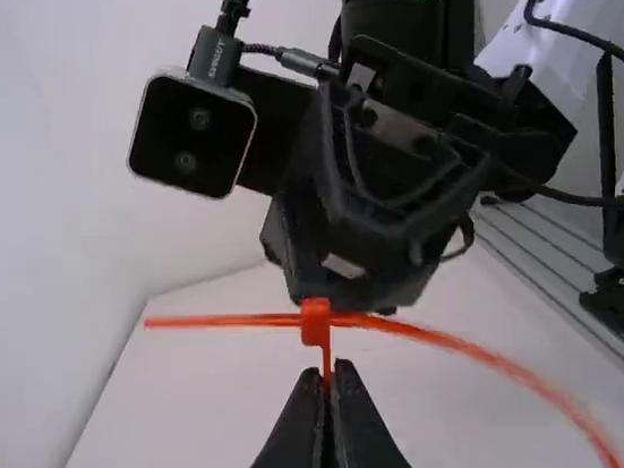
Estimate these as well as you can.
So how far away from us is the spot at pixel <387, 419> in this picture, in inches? 19.4
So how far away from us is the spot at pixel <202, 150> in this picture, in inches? 7.1
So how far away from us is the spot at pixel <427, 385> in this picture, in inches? 20.4
